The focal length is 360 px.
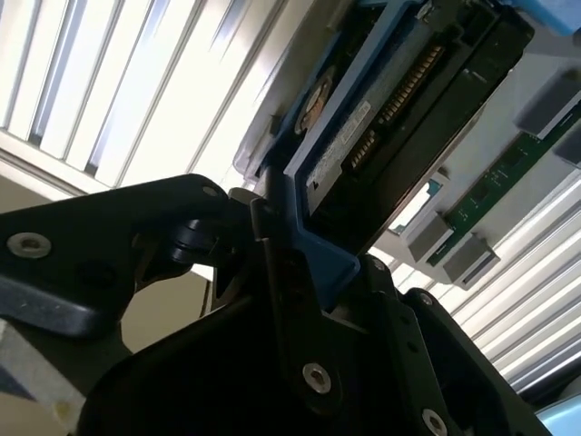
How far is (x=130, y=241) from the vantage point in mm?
80

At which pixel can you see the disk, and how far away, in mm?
(398, 135), 113 mm

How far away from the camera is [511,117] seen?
0.23m

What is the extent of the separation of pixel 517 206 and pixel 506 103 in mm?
79

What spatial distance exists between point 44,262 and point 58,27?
21.4 cm

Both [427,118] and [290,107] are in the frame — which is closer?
[427,118]

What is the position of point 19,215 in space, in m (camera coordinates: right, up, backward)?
(-0.054, 0.000, -0.070)

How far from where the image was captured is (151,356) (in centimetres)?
6.3

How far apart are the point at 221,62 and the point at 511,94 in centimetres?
18.2

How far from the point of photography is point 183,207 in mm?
97

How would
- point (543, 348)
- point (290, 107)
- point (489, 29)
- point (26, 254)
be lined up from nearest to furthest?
point (26, 254) < point (489, 29) < point (290, 107) < point (543, 348)

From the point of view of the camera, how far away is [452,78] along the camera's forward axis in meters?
0.10

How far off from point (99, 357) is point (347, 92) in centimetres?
11.6

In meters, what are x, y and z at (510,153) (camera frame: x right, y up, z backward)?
(0.146, 0.043, -0.236)

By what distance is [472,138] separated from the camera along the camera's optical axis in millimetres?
235

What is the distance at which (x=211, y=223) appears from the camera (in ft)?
0.34

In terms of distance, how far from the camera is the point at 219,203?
106 millimetres

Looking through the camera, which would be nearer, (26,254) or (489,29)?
(26,254)
